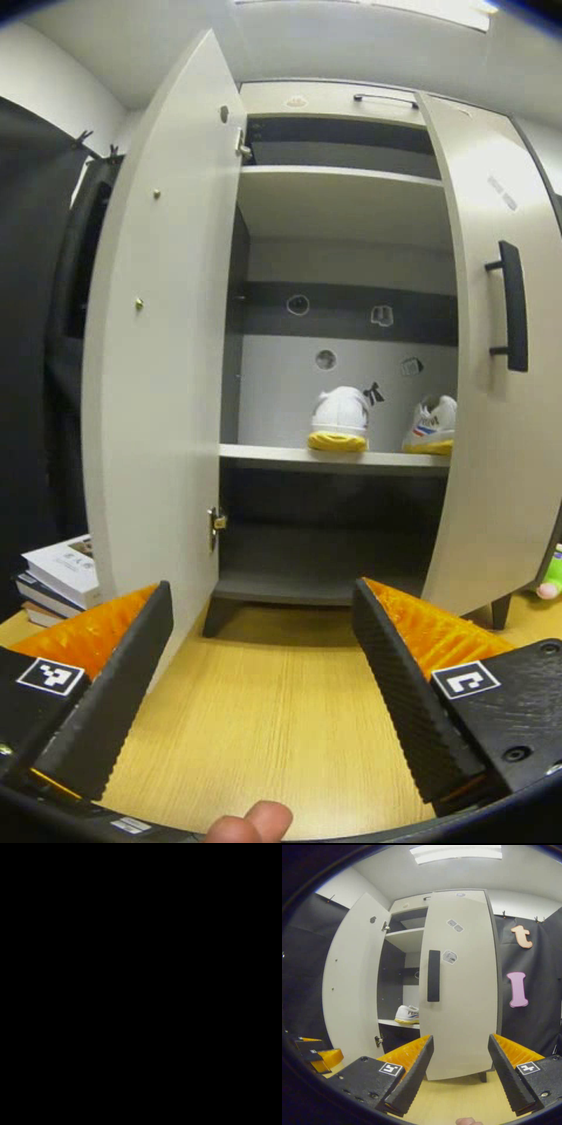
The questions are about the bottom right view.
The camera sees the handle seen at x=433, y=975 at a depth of 34 centimeters.
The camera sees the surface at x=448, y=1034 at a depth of 34 centimeters.
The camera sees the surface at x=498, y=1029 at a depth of 33 centimeters.
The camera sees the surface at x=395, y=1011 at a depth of 68 centimeters.
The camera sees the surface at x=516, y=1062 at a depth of 6 centimeters.
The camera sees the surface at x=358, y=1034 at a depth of 39 centimeters.
